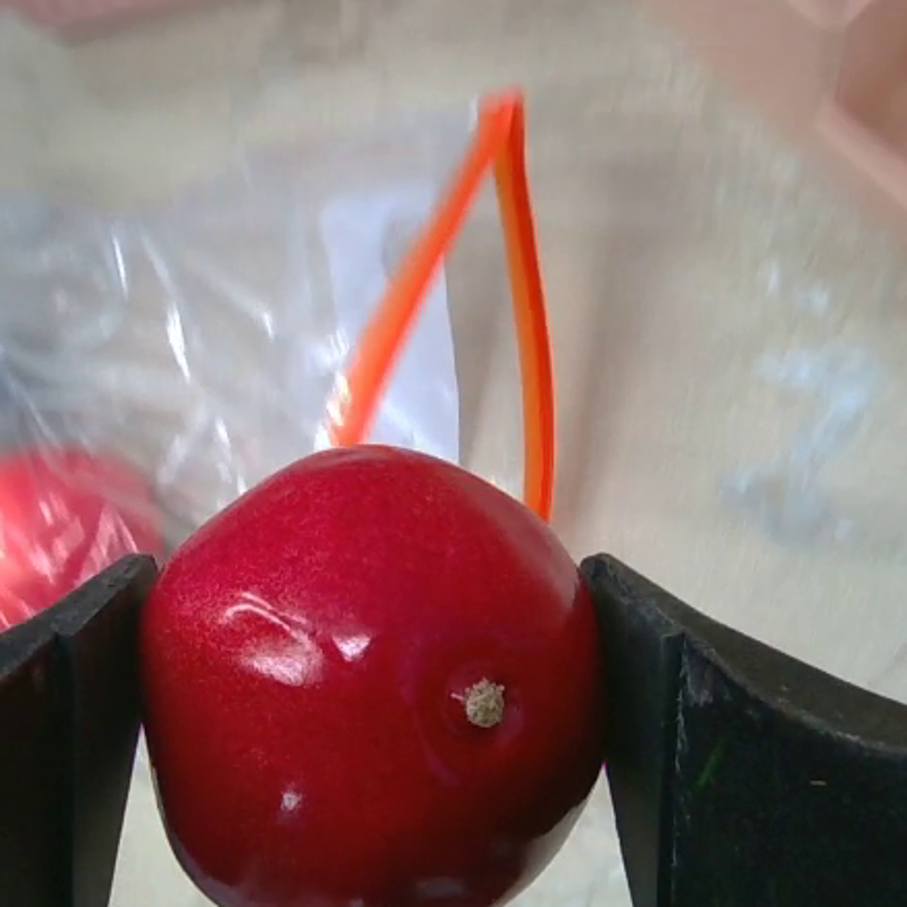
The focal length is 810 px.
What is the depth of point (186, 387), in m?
0.332
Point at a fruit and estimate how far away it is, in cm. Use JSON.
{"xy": [370, 662], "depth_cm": 10.5}
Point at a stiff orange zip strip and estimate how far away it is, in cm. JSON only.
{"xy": [494, 155], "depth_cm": 27.4}
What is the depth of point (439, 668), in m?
0.107
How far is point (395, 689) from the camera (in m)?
0.105
